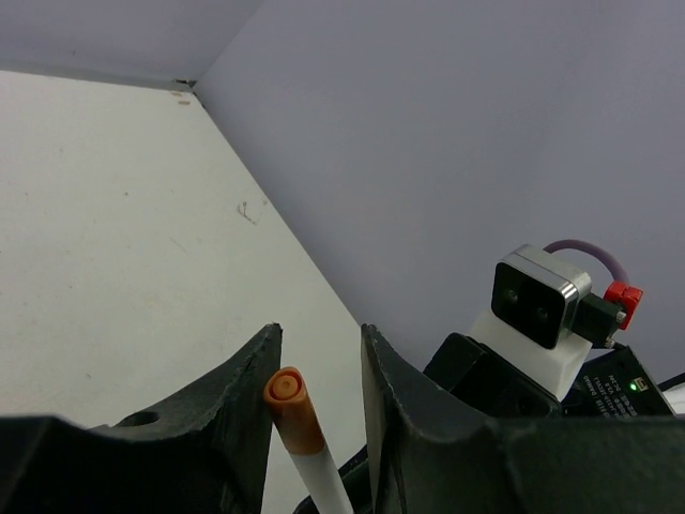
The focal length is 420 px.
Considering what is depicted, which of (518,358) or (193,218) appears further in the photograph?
(193,218)

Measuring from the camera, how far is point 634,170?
2.016 ft

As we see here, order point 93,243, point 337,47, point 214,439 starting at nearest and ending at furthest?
1. point 214,439
2. point 93,243
3. point 337,47

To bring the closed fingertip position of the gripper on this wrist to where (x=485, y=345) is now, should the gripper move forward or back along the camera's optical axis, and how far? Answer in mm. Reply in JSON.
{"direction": "forward", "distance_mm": 78}

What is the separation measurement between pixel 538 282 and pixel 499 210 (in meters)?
0.531

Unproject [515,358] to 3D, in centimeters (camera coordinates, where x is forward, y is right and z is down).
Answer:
(21.7, 8.7, 5.1)

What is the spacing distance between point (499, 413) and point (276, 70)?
74.0cm

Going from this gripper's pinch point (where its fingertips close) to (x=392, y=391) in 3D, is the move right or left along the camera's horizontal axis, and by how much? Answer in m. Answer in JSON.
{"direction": "right", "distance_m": 0.017}

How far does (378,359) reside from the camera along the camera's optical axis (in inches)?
4.16

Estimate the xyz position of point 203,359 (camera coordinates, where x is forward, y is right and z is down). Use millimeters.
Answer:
(487, -170, 116)

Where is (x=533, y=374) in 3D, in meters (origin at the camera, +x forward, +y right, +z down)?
(0.211, 0.094, 0.058)

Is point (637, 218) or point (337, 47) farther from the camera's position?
point (337, 47)

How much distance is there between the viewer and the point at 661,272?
0.635 m

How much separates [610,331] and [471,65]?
0.579 m

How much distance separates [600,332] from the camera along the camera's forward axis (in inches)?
7.81

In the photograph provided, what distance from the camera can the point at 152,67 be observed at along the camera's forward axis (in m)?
0.713

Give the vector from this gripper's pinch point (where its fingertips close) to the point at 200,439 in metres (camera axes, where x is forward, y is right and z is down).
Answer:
(-0.093, -0.012, -0.001)

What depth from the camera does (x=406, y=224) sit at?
2.495ft

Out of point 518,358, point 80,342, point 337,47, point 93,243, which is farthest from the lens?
point 337,47

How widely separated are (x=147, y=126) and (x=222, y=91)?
0.787ft

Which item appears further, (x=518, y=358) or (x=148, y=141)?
(x=148, y=141)

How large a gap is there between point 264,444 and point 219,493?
43 mm

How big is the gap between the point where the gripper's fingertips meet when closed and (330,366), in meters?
0.530

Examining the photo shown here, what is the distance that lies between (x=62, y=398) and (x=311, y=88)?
0.617m

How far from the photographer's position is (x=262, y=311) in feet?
1.995

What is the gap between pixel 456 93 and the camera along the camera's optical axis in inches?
26.63

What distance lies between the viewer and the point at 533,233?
689 mm
